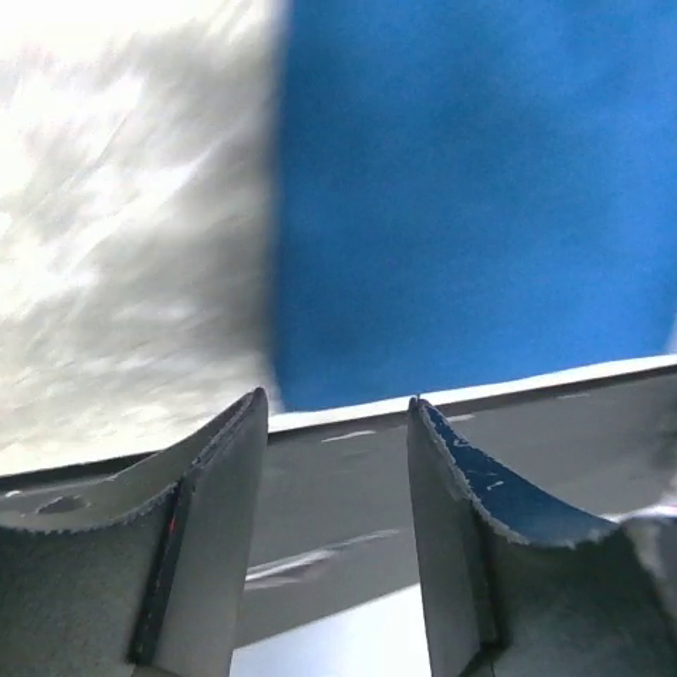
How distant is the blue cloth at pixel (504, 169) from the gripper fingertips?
11.0 cm.
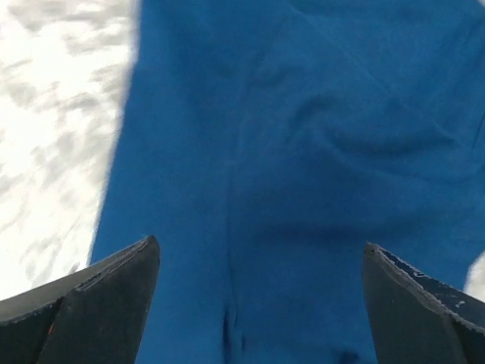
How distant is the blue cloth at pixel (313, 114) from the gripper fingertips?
12.7 cm.
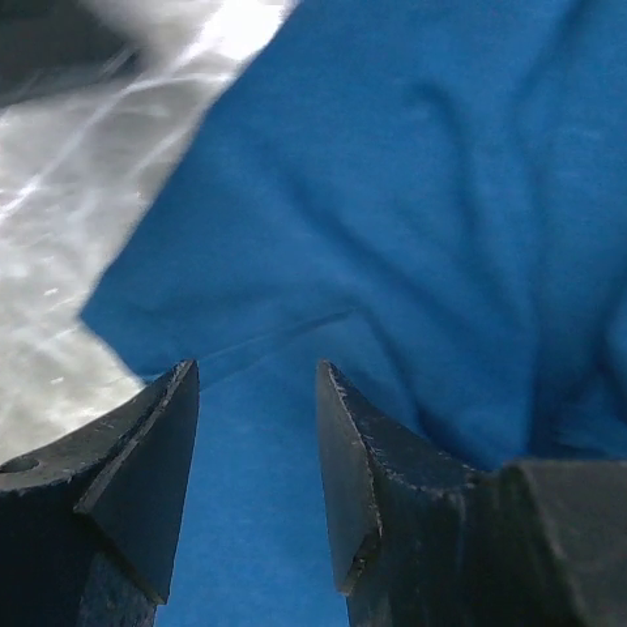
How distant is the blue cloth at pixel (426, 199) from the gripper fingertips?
9.3 cm.
